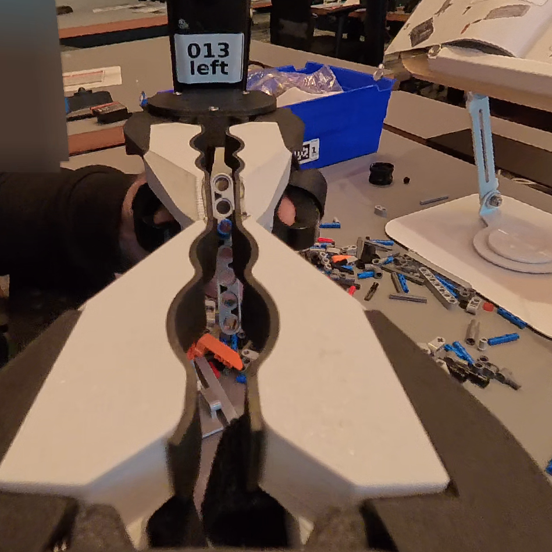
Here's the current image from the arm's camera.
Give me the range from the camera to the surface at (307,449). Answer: 7.0 cm
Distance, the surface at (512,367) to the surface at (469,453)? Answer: 32.1 cm
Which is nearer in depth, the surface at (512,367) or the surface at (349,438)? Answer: the surface at (349,438)
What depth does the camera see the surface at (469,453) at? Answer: 7.2 cm
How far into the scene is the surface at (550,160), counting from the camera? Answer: 66.3 cm
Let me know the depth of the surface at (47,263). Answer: 40.4 cm
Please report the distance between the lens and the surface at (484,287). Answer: 43.3 cm
